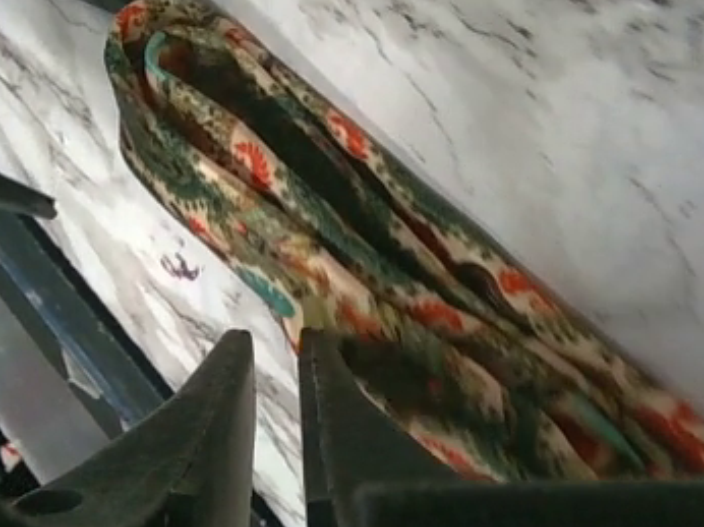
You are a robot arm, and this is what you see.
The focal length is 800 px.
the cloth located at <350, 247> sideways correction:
right 1.4 cm
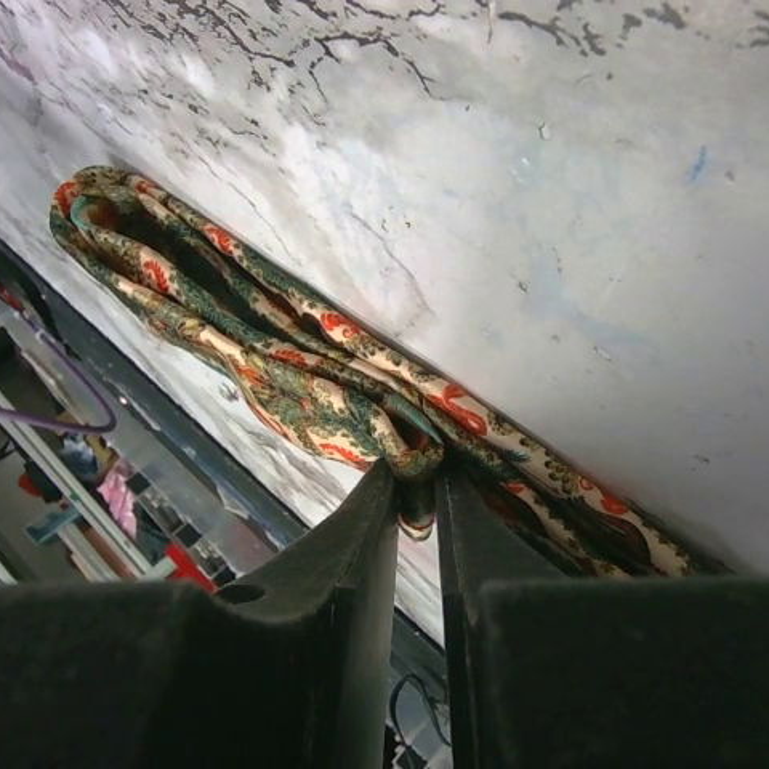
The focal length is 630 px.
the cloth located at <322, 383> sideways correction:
left 2.1 cm
